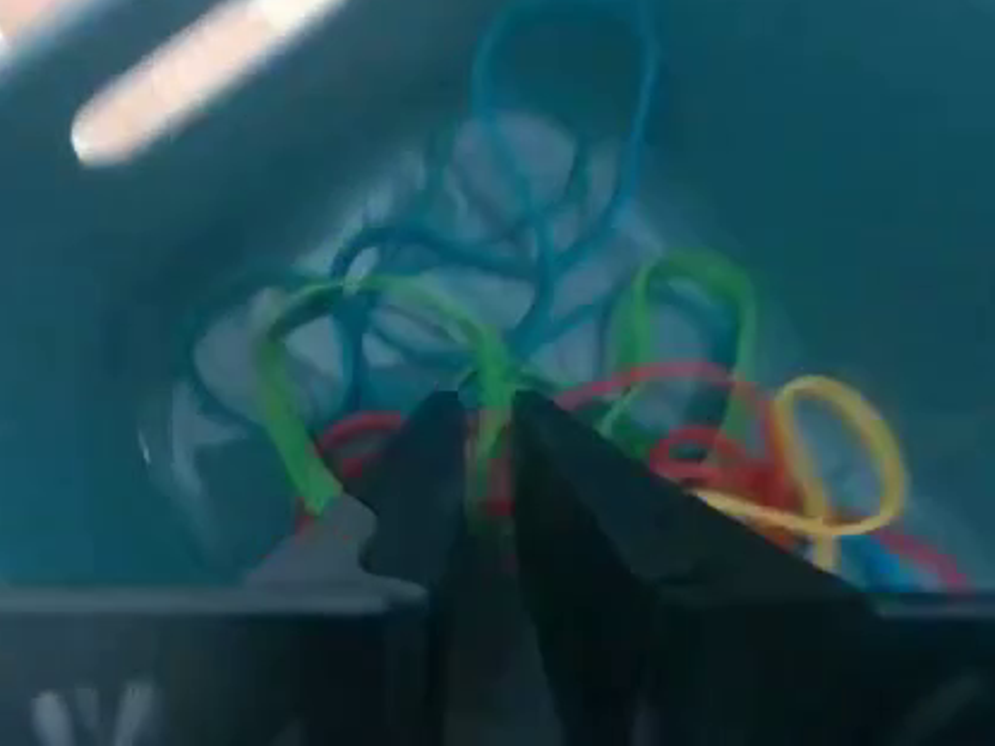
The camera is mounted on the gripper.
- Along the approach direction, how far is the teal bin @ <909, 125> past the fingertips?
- 1.5 cm or so.
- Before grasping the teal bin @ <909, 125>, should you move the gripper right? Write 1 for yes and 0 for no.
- 1
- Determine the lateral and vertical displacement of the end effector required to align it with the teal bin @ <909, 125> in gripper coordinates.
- You'd move 6.1 cm right and 4.2 cm up.
